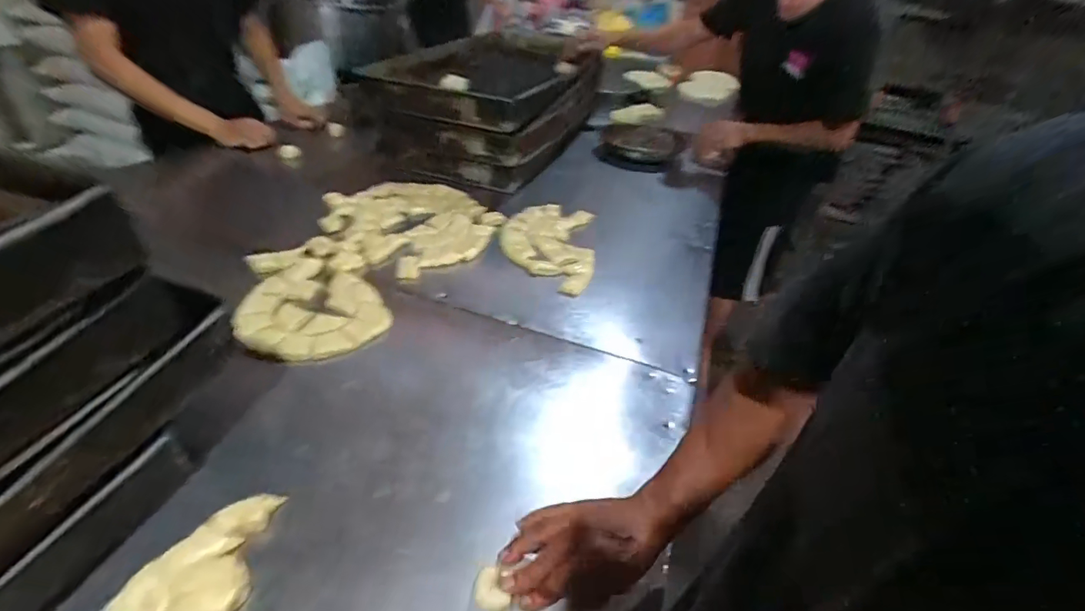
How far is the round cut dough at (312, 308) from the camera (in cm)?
70.3
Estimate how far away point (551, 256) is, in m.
0.90
